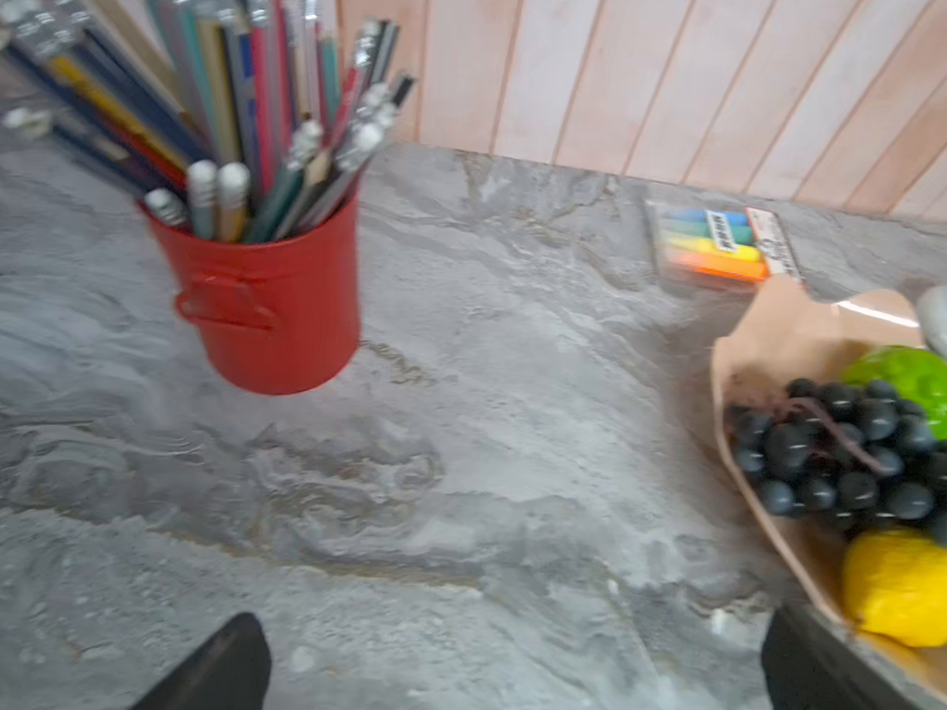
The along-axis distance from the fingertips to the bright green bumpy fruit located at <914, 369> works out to 21.2 cm.
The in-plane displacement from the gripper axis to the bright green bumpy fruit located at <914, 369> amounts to 25.2 cm to the right and 6.5 cm down.
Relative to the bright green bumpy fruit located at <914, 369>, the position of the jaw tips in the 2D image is lower.
